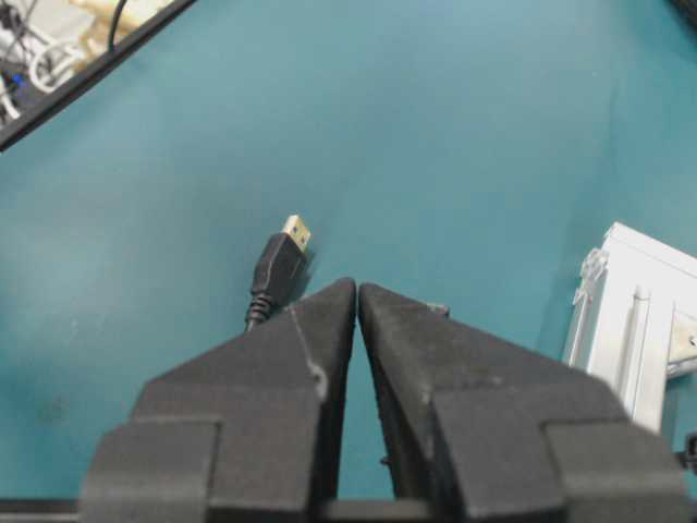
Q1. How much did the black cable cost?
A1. Can't tell from the photo.

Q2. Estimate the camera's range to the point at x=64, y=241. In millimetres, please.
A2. 266 mm

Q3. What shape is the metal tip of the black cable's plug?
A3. The metal tip is a flat, rectangular block.

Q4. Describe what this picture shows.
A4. A dark two-fingered gripper reaches over a teal surface where a black cable with a gold-coloured metal plug lies, with a silvery metal fixture at the right and a tangle of wires at the top left.

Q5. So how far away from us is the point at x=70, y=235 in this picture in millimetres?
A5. 268 mm

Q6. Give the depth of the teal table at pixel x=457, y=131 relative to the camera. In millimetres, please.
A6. 363 mm

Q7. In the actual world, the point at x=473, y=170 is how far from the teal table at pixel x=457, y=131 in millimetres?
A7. 29 mm

